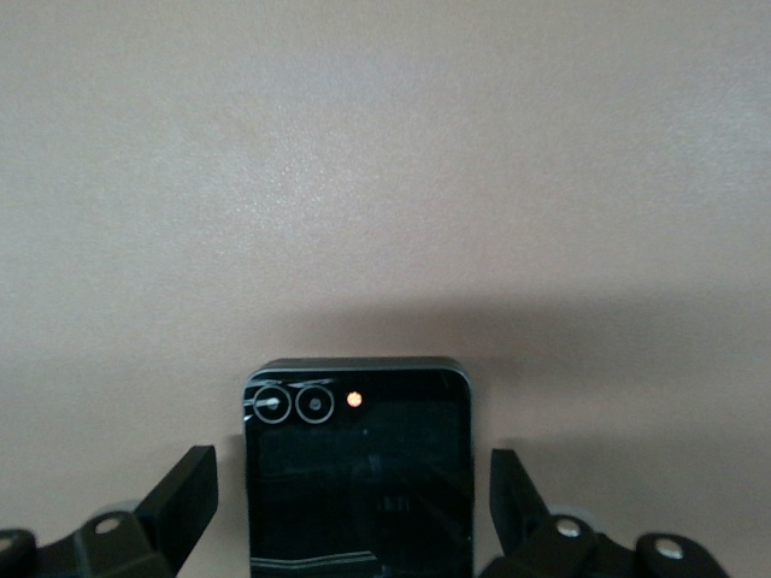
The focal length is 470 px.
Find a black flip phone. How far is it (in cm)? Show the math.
Position in the image: (359, 456)
Edge pixels: (246, 467), (472, 467)
Size in pixels = 472 - 246 = 226 px
Real size ~ 6.8 cm
Depth = focal length * real size / size in pixels = 470 * 6.8 / 226 = 14.1 cm
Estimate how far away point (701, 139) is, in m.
0.15
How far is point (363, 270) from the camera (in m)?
0.16
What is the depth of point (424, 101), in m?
0.15
